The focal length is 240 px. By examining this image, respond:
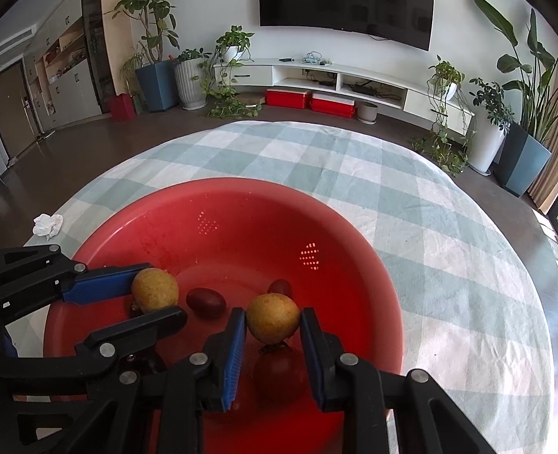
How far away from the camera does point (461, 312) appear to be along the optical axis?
0.152 m

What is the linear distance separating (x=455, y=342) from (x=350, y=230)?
5.14 inches

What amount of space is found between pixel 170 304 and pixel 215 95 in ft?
6.929

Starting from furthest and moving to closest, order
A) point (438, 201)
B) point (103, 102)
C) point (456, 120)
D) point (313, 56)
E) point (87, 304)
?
1. point (103, 102)
2. point (313, 56)
3. point (456, 120)
4. point (438, 201)
5. point (87, 304)

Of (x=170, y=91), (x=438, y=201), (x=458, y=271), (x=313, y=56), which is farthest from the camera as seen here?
(x=170, y=91)

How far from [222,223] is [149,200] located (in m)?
0.057

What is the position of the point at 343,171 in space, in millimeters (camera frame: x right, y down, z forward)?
(80, -71, 287)

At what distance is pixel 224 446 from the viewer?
0.081m

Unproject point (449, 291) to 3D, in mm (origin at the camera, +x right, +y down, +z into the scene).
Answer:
(152, 52, 167)

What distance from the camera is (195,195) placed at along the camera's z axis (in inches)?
6.30

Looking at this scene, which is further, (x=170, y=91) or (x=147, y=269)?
(x=170, y=91)

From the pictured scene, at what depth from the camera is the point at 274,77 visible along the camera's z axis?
5.324 feet

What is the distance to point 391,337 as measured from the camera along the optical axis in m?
0.089

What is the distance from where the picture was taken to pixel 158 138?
1567mm

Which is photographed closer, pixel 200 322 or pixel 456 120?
pixel 200 322

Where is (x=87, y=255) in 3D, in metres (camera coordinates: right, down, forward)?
(-0.124, 0.014, 0.118)

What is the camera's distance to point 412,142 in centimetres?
152.7

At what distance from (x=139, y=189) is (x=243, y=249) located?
179mm

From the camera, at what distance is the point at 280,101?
184.6 centimetres

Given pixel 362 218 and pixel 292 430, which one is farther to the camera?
pixel 362 218

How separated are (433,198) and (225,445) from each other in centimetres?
32.6

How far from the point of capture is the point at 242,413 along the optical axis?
0.100 meters

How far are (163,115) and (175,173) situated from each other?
2.216m
